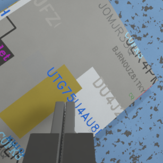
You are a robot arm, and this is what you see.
Find the depth of the book @ <23, 82>. Give it in inches.
=> Roughly 4.8 inches from the viewpoint.
I'd like the distance from the camera to the point at <141, 111>. Give it in inches.
=> Roughly 6.5 inches from the viewpoint.
Please tell me the depth of the point at <145, 52> as seen from the camera. Give it in inches.
=> Depth: 6.2 inches.
How far away does the point at <93, 53> sit from the point where this was shot (inches)?
=> Around 5.2 inches.
need distance the book @ <23, 82> to the point at <120, 72>
Give it in inches.
=> That's roughly 3.1 inches.
Find the depth of the point at <120, 72>. Give it in inches.
=> It's 5.5 inches away.
Say the depth of the point at <112, 61>. Give it in inches.
=> 5.4 inches or so.
